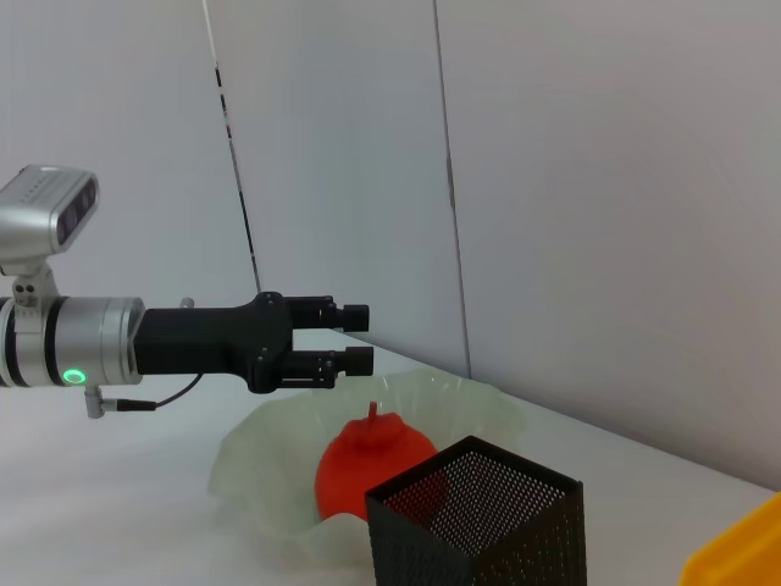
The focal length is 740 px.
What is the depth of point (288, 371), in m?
0.449
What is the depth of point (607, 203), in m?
0.554
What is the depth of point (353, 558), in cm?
45.7
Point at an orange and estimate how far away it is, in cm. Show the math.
Location: (366, 463)
Endpoints: (318, 508), (406, 423)
Apparent size = √((406 − 318)² + (508 − 423)²) = 122 px
True size ≈ 8.0 cm
Depth = focal length × true size / apparent size = 740 × 8.0 / 122 = 48.5 cm
